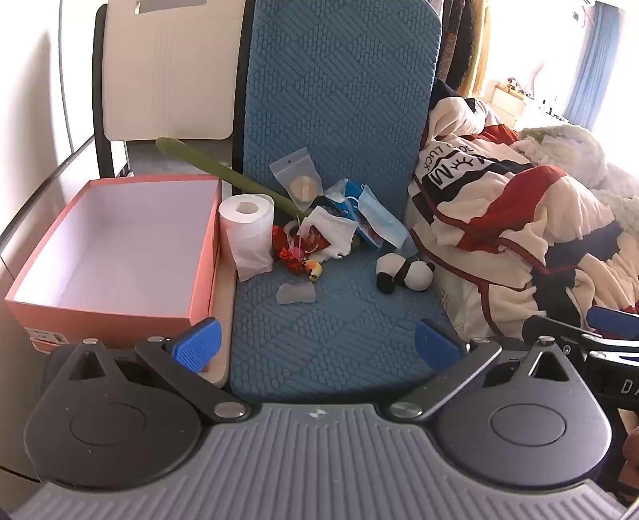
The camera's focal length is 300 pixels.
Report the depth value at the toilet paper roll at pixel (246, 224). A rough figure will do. 18 inches
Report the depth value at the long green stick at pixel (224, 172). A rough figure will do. 20 inches
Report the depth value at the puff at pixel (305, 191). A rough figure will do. 22 inches
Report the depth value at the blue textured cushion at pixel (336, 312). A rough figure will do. 19 inches
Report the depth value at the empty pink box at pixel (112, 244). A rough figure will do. 20 inches
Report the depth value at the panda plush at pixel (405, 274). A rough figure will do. 20 inches
